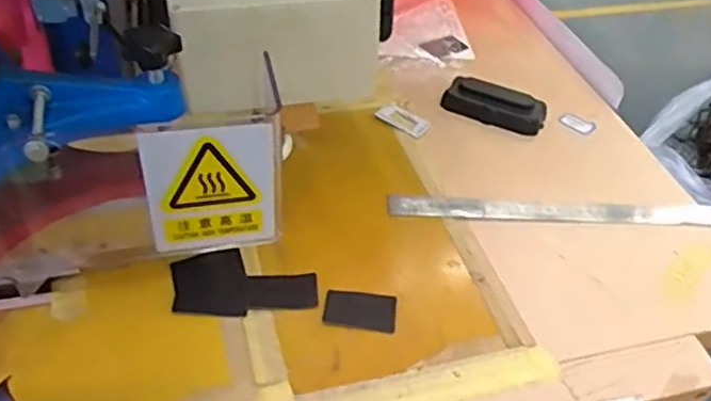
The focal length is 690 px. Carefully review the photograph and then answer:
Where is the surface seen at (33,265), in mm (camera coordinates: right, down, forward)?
(-231, 47, 502)

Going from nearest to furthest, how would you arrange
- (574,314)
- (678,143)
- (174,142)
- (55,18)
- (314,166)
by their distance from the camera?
(174,142) < (55,18) < (574,314) < (314,166) < (678,143)

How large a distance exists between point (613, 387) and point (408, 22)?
52.9cm

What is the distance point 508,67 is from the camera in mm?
853

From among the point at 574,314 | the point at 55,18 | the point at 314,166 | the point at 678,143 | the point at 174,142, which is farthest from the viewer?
the point at 678,143

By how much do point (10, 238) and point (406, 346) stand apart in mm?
276

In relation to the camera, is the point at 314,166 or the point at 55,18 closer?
the point at 55,18

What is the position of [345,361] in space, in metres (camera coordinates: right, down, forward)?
(-0.007, 0.115, 0.488)

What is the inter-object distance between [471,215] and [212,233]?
24.9cm

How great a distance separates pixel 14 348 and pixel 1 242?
8.2 centimetres

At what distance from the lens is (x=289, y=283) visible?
0.541 m

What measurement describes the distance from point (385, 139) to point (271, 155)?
0.275 m

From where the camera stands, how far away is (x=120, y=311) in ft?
1.651

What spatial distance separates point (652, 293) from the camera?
1.850ft

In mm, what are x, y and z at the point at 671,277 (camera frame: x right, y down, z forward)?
(271, 66, 576)

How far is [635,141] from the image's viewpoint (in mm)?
739

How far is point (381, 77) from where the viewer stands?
29.95 inches

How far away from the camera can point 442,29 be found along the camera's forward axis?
86.4 cm

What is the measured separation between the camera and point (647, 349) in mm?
516

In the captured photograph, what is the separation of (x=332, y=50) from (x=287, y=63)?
0.041 m

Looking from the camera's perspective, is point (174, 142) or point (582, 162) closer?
point (174, 142)

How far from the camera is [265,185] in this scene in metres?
0.458
